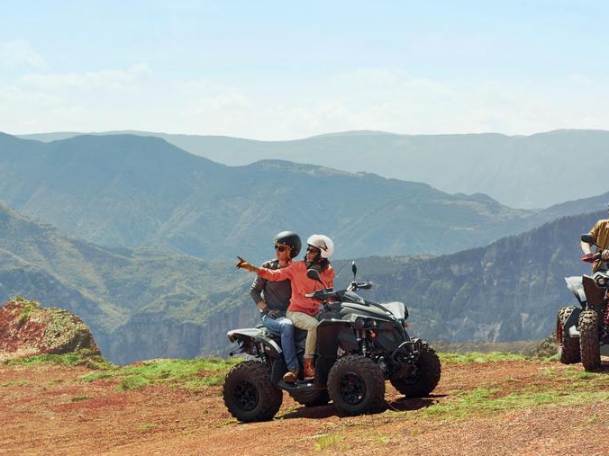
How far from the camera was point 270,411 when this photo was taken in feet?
48.1

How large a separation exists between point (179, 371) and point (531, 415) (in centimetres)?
1393

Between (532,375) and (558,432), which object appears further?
(532,375)

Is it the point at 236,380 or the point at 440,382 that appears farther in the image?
the point at 440,382

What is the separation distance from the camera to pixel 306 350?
1431 cm

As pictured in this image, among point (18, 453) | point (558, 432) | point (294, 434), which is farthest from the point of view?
point (18, 453)

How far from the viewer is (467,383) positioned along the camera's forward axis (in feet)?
55.8

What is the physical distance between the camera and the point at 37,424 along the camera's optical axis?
18.6 metres

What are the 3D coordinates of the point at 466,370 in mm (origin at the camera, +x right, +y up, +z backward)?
(3269, -2883, -19846)

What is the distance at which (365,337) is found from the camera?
46.3ft

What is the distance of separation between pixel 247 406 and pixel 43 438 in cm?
441

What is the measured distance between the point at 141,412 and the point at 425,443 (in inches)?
365

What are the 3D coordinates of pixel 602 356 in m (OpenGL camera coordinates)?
(5.88, -2.55, -19.47)

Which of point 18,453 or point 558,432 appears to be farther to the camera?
point 18,453

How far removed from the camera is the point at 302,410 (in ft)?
50.0

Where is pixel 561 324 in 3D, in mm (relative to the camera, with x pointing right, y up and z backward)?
(4605, -1729, -17625)

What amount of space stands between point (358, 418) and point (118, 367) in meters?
15.1

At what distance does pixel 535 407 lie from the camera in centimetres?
1205

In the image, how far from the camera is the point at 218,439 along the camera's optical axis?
13693 millimetres

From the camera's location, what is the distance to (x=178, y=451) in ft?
43.7

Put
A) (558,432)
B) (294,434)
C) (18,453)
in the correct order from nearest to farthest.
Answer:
(558,432)
(294,434)
(18,453)

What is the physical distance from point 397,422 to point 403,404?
6.04 feet

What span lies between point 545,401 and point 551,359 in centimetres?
705
